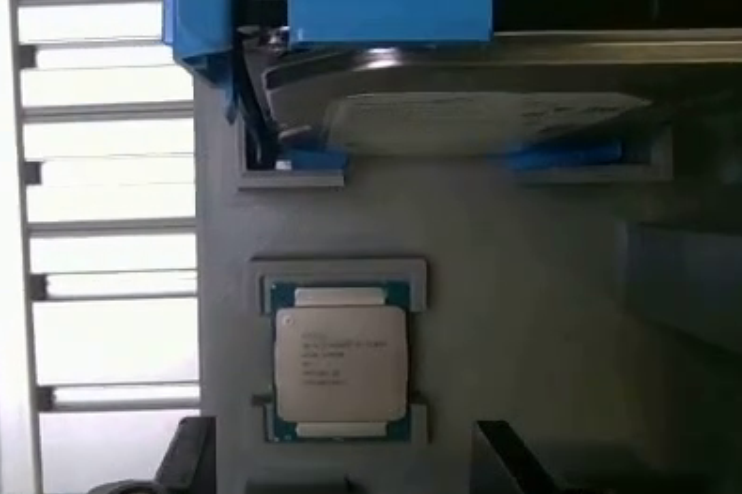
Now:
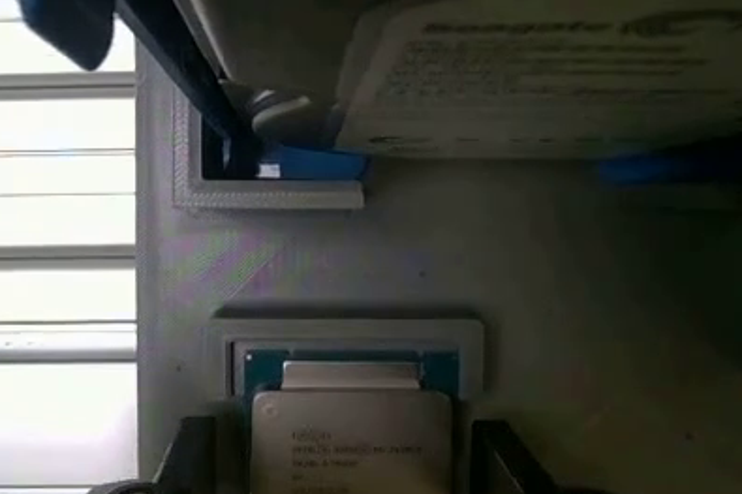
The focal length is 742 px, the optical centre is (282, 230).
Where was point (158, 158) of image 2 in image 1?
[210, 158]
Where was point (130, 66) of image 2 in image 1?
[190, 96]
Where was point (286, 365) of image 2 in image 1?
[297, 291]
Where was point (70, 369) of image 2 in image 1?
[151, 302]
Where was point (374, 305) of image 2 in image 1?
[355, 252]
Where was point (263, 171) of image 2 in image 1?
[280, 165]
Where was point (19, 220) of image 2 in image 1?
[115, 202]
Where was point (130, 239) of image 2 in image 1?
[192, 213]
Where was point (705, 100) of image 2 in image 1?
[505, 121]
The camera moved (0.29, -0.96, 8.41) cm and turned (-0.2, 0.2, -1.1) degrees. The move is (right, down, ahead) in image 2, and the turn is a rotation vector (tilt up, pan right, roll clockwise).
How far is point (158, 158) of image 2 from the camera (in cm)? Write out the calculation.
Match in image 1: (210, 158)
Lens distortion: small
Corrected for the turn = (210, 158) rotated by (0.2, -0.2, 1.1) degrees = (209, 154)
Shift in x = 209 - 158 = 51 px
Pixels from centre = 209 - 282 = -73 px
Depth = (focal length * move right - pixels from centre * move ahead) / shift = (742 * 0.29 - (-73) * 8.41) / 51 = (215.18 - (-613.93)) / 51 = 829.11 / 51 = 16.3 cm
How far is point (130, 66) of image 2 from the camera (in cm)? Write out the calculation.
Match in image 1: (190, 96)
Lens distortion: small
Corrected for the turn = (190, 96) rotated by (0.2, -0.2, 1.1) degrees = (190, 91)
Shift in x = 190 - 130 = 60 px
Pixels from centre = 190 - 282 = -92 px
Depth = (focal length * move right - pixels from centre * move ahead) / shift = (742 * 0.29 - (-92) * 8.41) / 60 = (215.18 - (-773.72)) / 60 = 988.9 / 60 = 16.5 cm
